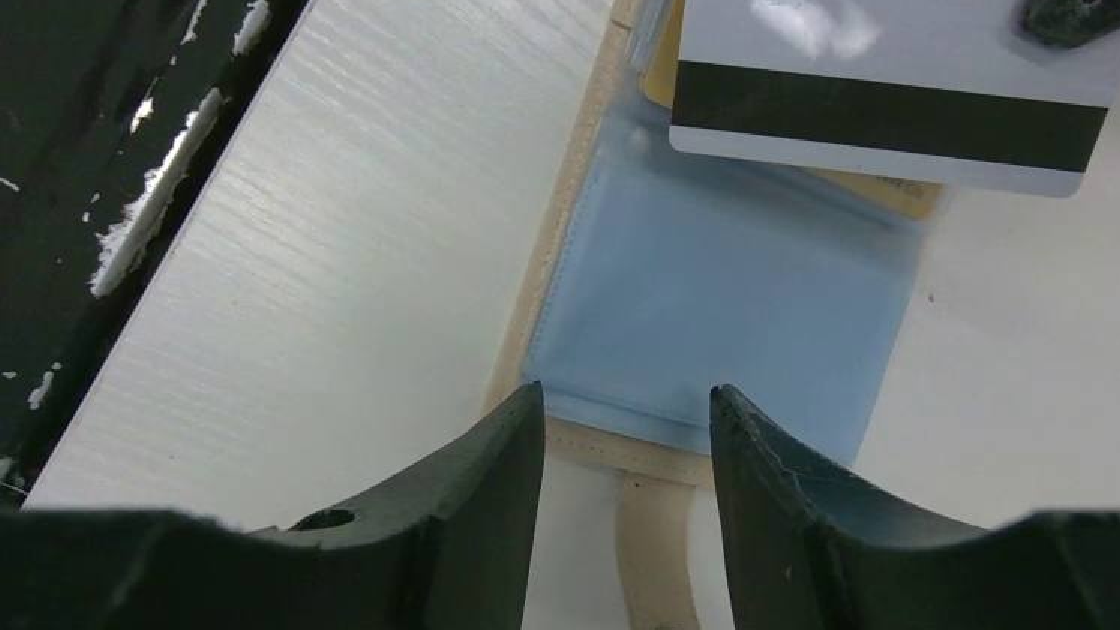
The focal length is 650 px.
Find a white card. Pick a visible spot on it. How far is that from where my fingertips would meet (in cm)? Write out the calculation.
Where the fingertips would meet: at (625, 396), depth ≈ 15.0 cm
White card: at (862, 65), depth ≈ 12.2 cm
Ahead = object depth − fingertip depth = 12.2 − 15.0 = -2.8 cm
Right of the fingertips ≈ 4.5 cm
Down from the fingertips ≈ -6.6 cm
Distance = √(ahead² + right² + down²) = √((-2.8)² + 4.5² + (-6.6)²) = 8.5 cm
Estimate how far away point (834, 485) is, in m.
0.088
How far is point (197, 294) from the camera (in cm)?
13.4
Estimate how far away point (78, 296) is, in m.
0.127
